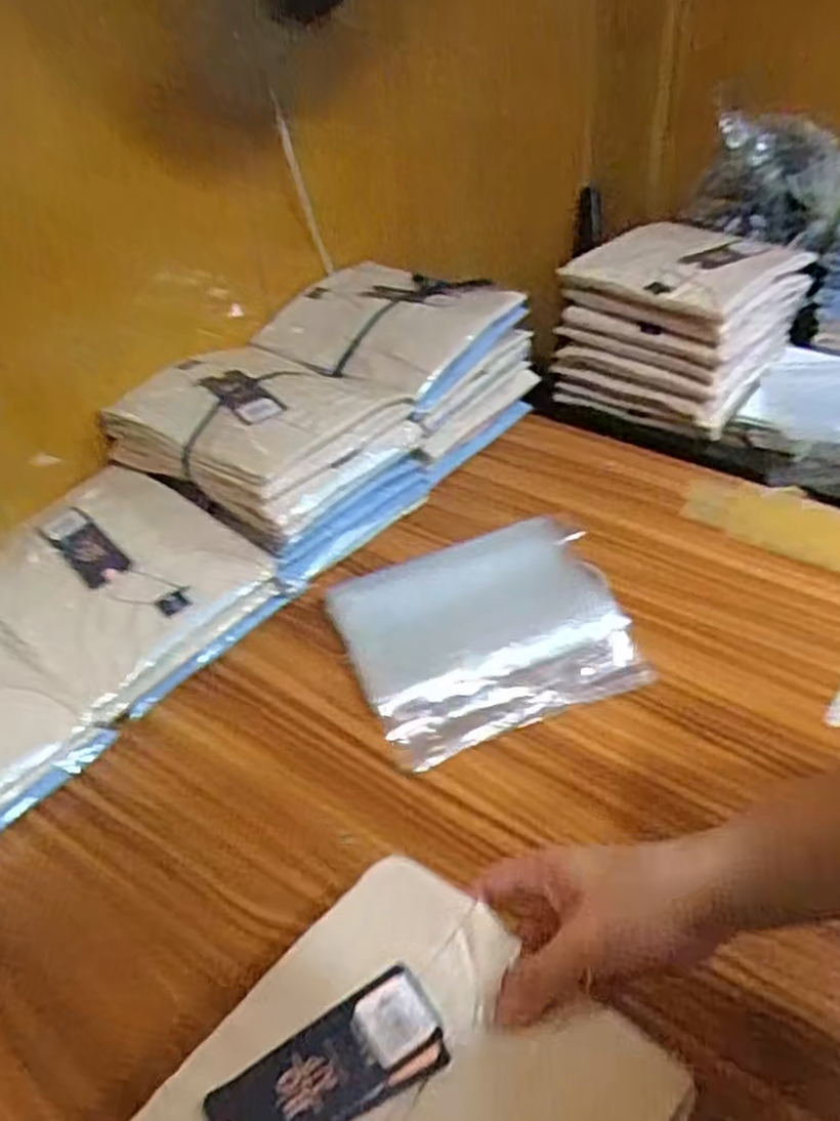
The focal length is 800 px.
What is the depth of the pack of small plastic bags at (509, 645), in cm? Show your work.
Edge pixels: (359, 686), (610, 589)
Actual size ~ 24.9 cm
Size in pixels = sqrt((610 - 359)**2 + (686 - 589)**2) = 269 px
Depth = focal length * actual size / size in pixels = 800 * 24.9 / 269 = 74.1 cm
